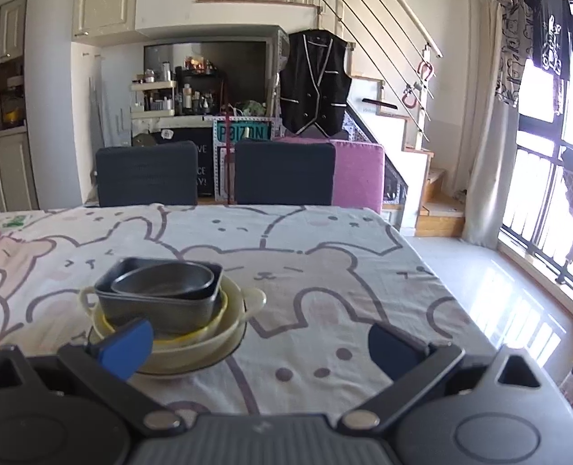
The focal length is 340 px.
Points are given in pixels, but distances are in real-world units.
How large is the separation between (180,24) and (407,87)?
1.615 m

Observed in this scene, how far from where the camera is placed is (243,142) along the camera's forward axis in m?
1.231

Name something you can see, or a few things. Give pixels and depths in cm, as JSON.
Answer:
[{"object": "cream bowl", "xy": [207, 344], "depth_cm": 31.3}]

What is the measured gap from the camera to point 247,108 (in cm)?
216.9

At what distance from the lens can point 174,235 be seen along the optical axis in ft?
2.206

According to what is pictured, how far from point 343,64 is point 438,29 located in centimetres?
130.0

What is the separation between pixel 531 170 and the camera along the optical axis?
7.361 feet

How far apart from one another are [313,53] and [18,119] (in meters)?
2.248

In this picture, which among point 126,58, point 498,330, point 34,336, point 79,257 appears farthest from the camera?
point 126,58

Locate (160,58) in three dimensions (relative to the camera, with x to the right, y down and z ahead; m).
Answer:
(-0.961, -1.379, 2.244)

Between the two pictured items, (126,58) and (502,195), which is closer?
(126,58)

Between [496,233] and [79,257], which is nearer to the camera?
[79,257]

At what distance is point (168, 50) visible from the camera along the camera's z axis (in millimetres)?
2226

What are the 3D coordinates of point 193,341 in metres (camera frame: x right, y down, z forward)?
(-0.092, 0.109, 0.314)

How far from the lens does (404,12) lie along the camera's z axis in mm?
1954

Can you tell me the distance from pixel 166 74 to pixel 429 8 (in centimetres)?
232.5

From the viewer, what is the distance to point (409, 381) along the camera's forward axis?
6.8 cm

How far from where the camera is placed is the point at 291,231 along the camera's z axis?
0.724 meters
